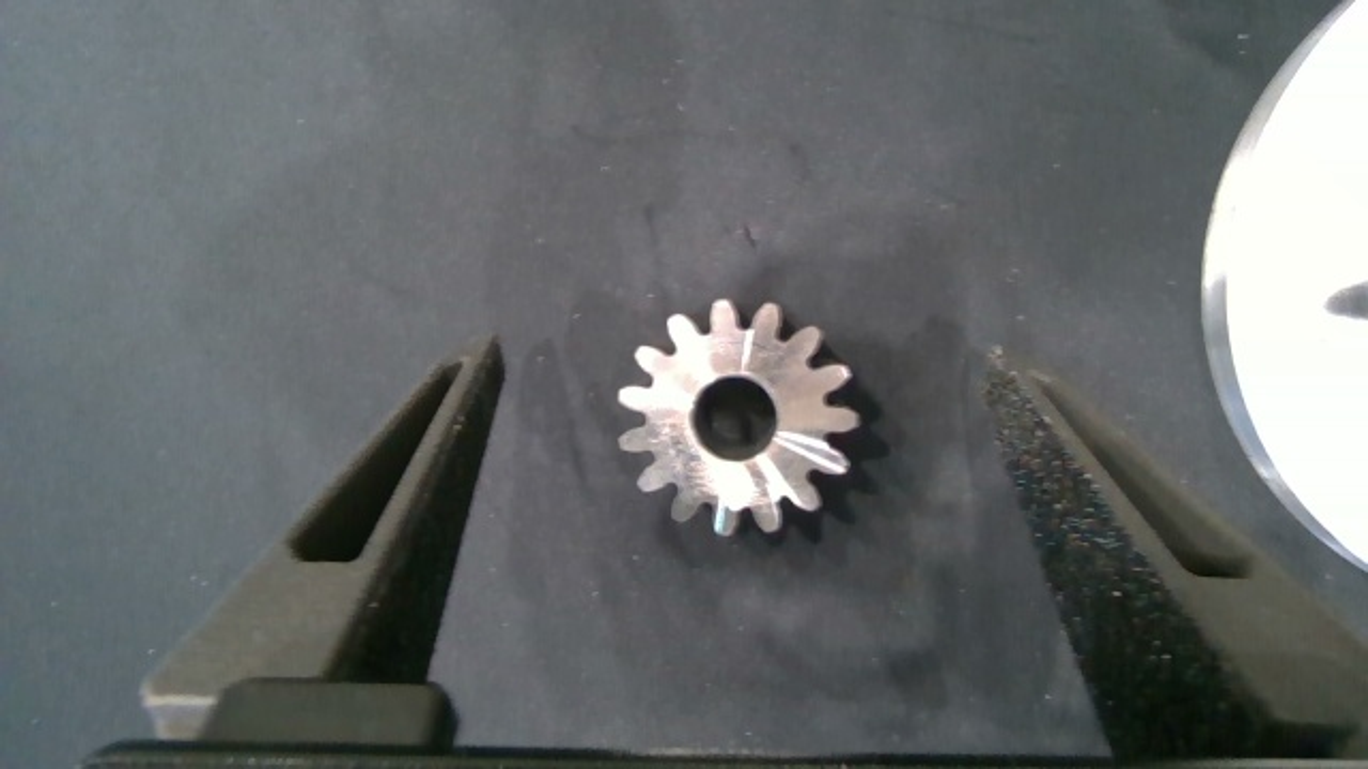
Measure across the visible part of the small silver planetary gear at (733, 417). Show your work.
True span ≈ 3.7 cm
Endpoints: (646, 417), (858, 417)
Span in the image = 858 − 646 = 212 px
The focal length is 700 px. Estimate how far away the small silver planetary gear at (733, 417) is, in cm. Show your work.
Depth = focal length × true span ÷ span in the image = 700 × 3.7 ÷ 212 = 12.2 cm
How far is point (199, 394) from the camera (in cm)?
15.9
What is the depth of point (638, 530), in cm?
15.1
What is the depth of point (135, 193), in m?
0.156
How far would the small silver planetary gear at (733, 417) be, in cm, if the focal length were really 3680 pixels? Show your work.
Depth = focal length × true span ÷ span in the image = 3680 × 3.7 ÷ 212 = 64.2 cm
